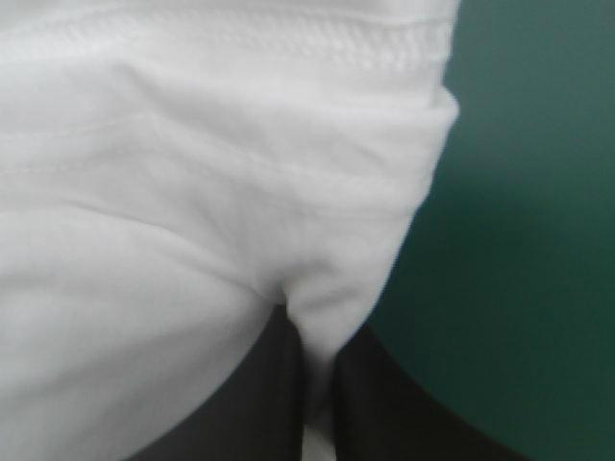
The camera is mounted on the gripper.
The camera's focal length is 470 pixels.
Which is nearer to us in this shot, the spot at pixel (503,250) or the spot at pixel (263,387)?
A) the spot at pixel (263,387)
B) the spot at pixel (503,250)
A) the spot at pixel (263,387)

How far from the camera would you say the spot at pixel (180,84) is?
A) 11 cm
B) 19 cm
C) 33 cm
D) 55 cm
A) 11 cm

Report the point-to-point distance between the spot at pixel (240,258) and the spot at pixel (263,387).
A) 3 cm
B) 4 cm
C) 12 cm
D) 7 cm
B) 4 cm

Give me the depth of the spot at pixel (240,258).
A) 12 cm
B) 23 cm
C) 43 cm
A) 12 cm

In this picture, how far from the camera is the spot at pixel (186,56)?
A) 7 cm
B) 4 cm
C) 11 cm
C) 11 cm

